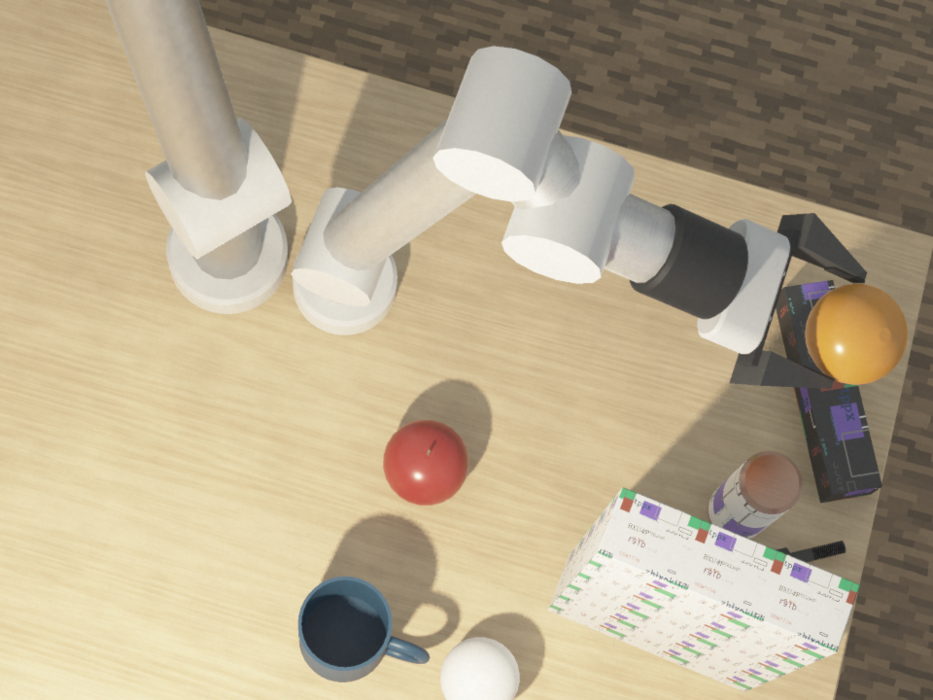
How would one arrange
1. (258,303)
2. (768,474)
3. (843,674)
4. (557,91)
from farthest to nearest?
(843,674)
(258,303)
(768,474)
(557,91)

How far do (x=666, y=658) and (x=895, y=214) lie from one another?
1286 millimetres

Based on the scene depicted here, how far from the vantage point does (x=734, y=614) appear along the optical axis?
1336 millimetres

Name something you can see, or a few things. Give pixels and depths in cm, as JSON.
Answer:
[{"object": "can", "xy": [756, 494], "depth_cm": 151.4}]

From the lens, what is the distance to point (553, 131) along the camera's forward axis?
3.988ft

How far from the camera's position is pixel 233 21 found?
8.896 feet

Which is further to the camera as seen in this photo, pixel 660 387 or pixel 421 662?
pixel 660 387

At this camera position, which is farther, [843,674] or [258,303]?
[843,674]

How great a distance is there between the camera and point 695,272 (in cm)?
127.2

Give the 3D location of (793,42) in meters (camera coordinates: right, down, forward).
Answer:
(0.490, -0.461, 2.773)

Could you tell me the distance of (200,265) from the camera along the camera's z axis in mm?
1620

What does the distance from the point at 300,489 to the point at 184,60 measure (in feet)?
1.477

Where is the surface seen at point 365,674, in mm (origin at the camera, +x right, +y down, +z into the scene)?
(-85, 274, 1563)

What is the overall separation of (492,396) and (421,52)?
46.04 inches

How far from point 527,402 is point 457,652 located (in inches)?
9.64

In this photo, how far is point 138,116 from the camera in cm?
170.4

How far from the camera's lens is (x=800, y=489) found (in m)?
1.520

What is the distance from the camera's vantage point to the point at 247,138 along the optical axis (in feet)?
4.837
